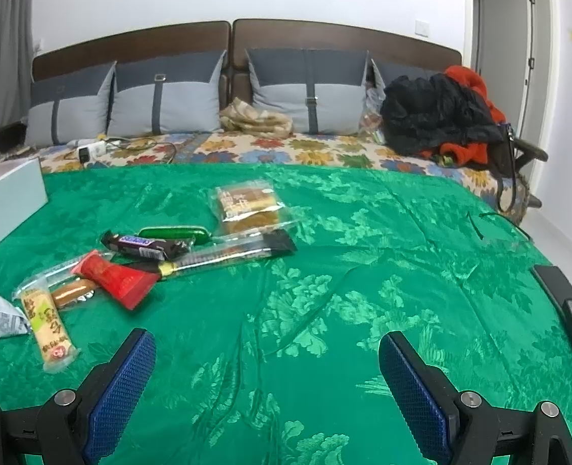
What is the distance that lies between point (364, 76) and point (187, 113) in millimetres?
844

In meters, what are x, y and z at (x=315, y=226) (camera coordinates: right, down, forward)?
(0.043, -0.009, 0.455)

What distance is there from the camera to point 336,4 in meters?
1.32

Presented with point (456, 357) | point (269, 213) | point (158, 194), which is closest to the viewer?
point (456, 357)

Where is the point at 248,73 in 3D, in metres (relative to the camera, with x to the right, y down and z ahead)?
(-0.170, -0.783, 1.390)

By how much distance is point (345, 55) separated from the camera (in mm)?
1319

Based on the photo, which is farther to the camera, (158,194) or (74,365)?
(158,194)

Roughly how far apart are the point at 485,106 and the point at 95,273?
141.1 cm

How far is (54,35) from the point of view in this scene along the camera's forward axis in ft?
4.06

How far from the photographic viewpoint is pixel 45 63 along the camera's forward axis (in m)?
1.26

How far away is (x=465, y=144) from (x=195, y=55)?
127.6cm

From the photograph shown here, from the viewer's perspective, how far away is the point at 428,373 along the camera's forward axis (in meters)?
0.08

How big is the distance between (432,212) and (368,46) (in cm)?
124.0

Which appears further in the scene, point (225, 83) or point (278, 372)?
point (225, 83)

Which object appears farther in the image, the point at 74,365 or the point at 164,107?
the point at 164,107

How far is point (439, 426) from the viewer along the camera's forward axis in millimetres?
61

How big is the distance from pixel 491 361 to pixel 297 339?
0.654ft

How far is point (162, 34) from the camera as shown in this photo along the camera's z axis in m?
1.29

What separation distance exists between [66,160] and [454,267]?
4.340ft

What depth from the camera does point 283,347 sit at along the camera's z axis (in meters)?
0.26

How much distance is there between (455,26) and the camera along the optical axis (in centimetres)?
134.5

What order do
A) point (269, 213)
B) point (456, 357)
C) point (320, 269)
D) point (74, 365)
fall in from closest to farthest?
point (74, 365)
point (456, 357)
point (320, 269)
point (269, 213)

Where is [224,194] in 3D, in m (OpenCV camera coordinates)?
(-0.085, -0.052, 0.423)
